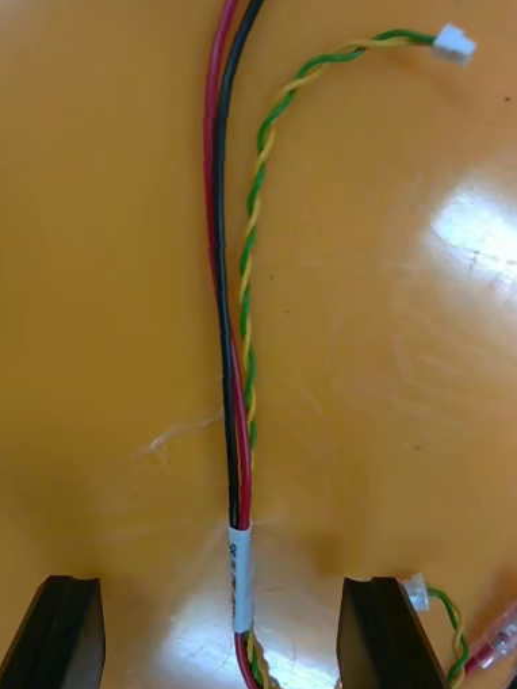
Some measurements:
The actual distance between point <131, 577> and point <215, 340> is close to 5.3 cm.
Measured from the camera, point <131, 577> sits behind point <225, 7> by 2.4 cm.
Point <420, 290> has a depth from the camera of 10.1 cm.
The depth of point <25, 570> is 10.5 cm.
